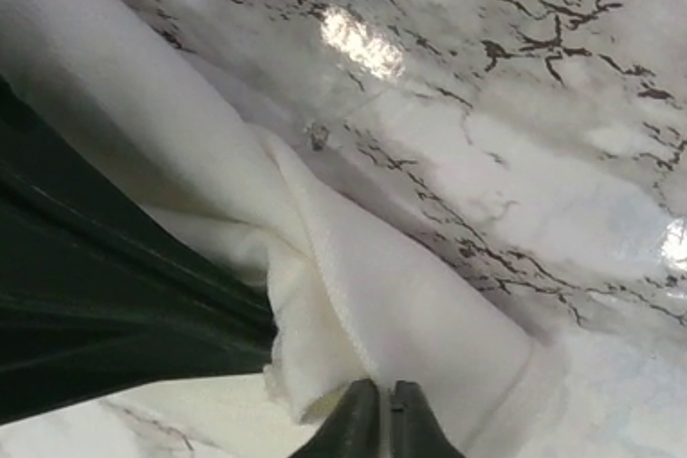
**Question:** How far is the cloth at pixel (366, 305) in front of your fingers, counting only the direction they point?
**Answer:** About 1.3 centimeters.

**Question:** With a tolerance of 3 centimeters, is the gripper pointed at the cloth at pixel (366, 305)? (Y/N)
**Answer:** Y

